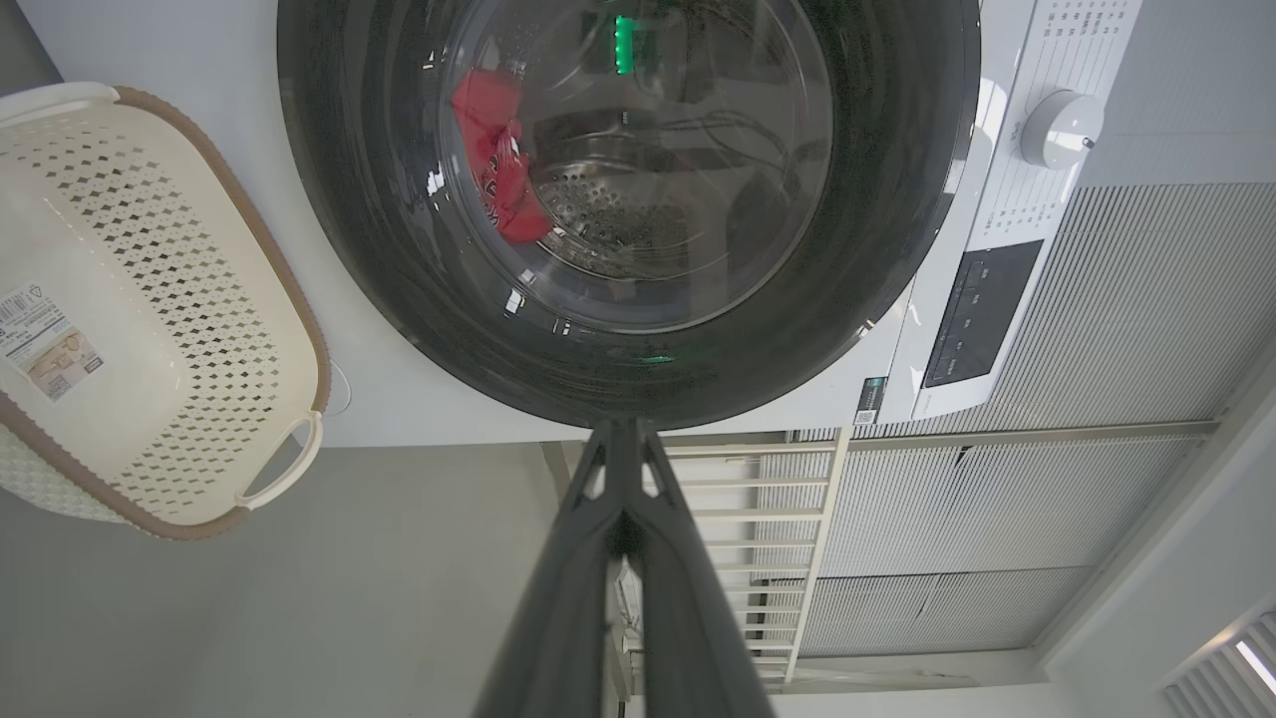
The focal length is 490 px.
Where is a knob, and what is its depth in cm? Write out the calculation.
Pixel: (1061, 127)
Edge pixels: (1051, 168), (1071, 91)
Apparent span = √((1071 - 1051)² + (168 - 91)²) = 80 px
Actual span ≈ 5.5 cm
Depth = focal length · actual span / apparent span = 490 · 5.5 / 80 = 33.7 cm
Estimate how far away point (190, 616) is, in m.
0.471
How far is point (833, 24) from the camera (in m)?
0.324
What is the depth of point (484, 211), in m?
0.433
